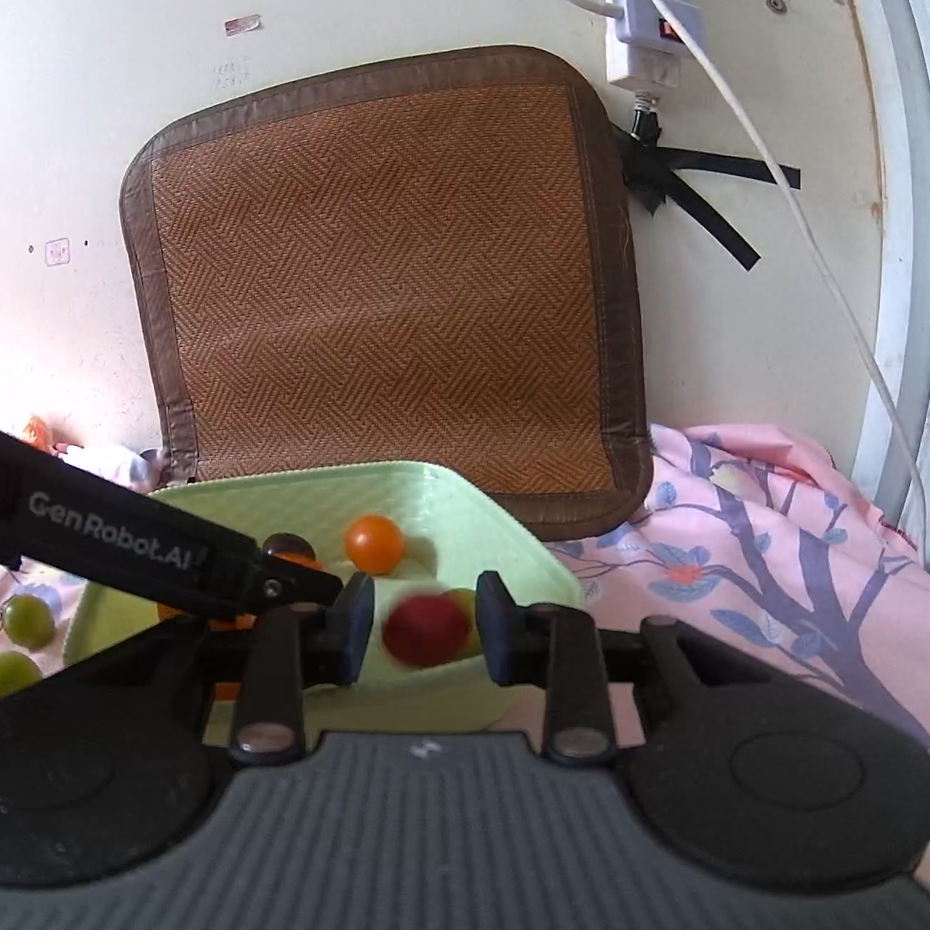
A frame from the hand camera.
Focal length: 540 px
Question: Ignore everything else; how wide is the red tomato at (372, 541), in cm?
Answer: 2.9 cm

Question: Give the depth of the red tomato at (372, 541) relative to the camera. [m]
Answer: 0.262 m

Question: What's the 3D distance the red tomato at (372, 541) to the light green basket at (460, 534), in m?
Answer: 0.044 m

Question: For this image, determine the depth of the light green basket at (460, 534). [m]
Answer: 0.250 m

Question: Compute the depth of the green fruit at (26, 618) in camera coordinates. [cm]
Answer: 19.2 cm

